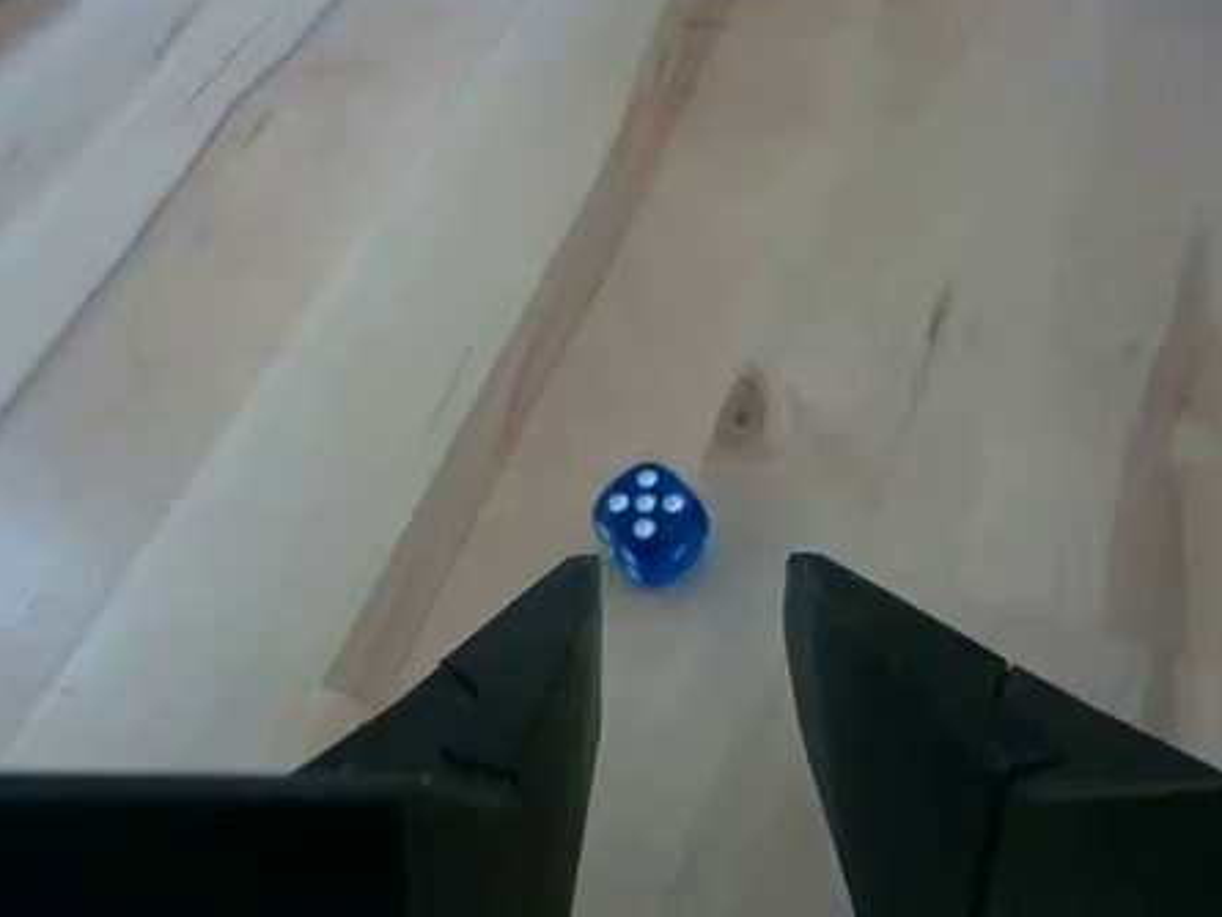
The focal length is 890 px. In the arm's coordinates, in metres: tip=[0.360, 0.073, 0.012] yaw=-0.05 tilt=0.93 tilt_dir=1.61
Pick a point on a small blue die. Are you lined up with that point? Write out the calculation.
Small blue die: pixel (652, 525)
Spot straight below the gripper: (707, 665)
Error right in the picture: about -0.007 m
Error up in the picture: about 0.018 m
Picture right, in the arm's axes = (cos(yaw), sin(yaw)) = (cos(-0.05), sin(-0.05)) = (0.999, -0.050)
Picture up, in the arm's axes = (-sin(yaw), cos(yaw)) = (0.050, 0.999)
Move = error right * picture right + error up * picture up = -0.007 * (0.999, -0.050) + 0.018 * (0.050, 0.999) = (-0.006, 0.018) m
New position = tip + move = (0.360, 0.073) + (-0.006, 0.018) = (0.354, 0.091) m
Length of the move = sqrt((-0.006)^2 + 0.018^2) = 0.019 m
Lined up (within 0.02 m)? 0.019 < 0.02, so yes
